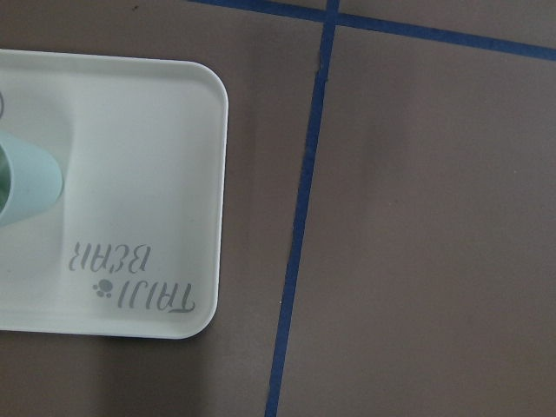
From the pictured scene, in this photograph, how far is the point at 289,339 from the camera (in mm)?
346

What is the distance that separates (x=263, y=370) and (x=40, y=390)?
19.0 cm

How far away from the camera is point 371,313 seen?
1.144 feet

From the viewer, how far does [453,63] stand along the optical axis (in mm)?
342

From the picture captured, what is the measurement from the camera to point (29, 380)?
13.30 inches

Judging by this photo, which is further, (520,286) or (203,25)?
(520,286)

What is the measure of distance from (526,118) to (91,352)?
42.3 centimetres

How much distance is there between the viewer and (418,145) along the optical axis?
1.127 feet

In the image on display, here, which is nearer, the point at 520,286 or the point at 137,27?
the point at 137,27

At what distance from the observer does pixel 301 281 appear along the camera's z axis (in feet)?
1.13

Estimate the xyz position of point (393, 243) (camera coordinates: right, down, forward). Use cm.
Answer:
(9.9, 3.2, 34.7)

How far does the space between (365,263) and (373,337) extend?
65 millimetres

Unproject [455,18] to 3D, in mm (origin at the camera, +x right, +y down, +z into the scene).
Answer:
(150, -160, 340)

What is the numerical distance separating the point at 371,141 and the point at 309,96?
0.06 meters

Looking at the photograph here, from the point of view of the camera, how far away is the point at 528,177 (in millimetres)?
349

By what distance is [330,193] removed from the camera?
34.2 centimetres

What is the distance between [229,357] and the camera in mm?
345

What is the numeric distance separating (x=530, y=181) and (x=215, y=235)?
0.28m

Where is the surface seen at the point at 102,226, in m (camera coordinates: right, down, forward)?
(-0.147, 0.016, 0.334)

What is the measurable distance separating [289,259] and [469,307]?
0.539 ft
